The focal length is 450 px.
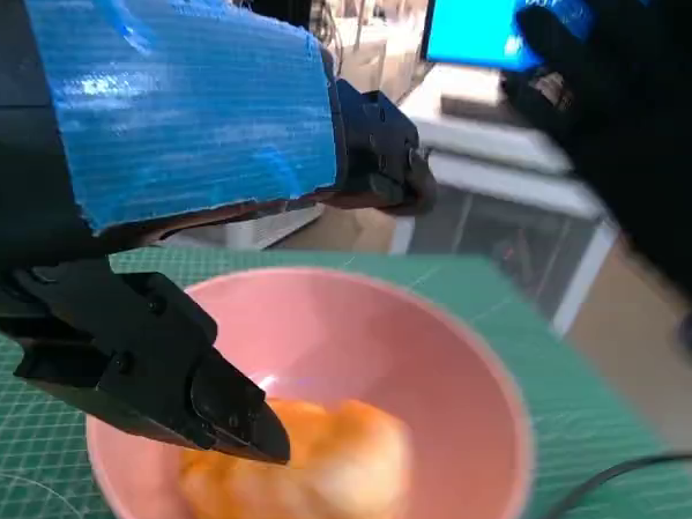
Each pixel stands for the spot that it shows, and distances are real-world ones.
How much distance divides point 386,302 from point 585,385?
22.1cm

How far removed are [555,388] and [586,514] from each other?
121 mm

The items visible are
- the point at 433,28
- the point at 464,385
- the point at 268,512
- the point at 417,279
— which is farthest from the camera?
the point at 433,28

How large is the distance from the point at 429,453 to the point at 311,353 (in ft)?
0.35

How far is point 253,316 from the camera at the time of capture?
0.30 meters

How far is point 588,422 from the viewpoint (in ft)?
1.18

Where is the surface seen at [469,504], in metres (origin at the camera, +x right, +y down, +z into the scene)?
(0.057, 0.112, 0.205)

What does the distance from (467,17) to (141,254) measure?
0.99m

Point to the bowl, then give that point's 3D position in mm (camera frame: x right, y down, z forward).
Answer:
[455,370], at (66, 67, 274)

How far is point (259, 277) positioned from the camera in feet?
0.97

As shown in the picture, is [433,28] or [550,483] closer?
[550,483]

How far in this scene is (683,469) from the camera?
0.33 meters

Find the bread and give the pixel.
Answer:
(305, 474)

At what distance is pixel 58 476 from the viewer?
0.25 metres

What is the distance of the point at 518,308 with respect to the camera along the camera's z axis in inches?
19.70

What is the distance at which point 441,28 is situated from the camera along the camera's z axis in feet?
3.69

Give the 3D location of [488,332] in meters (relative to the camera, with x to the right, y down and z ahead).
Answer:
(0.140, 0.072, 0.448)

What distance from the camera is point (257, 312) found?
29.8 cm

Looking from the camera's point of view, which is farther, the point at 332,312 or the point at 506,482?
the point at 332,312
